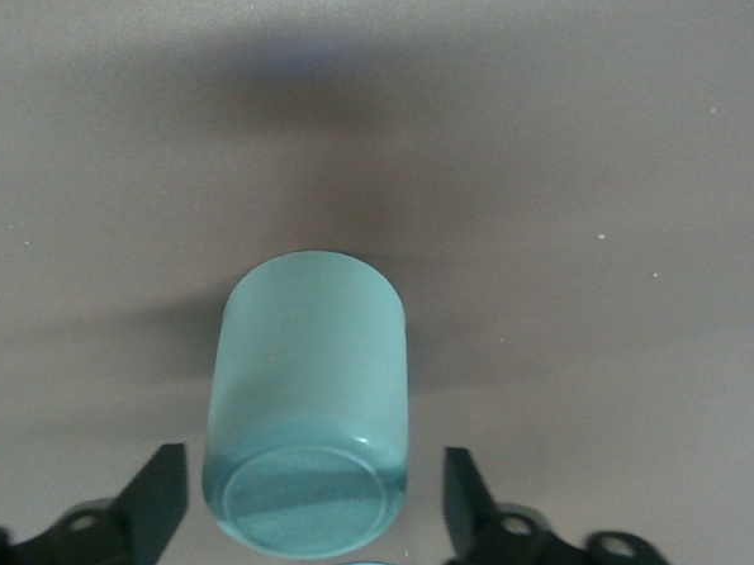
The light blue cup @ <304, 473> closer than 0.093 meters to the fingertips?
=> Yes
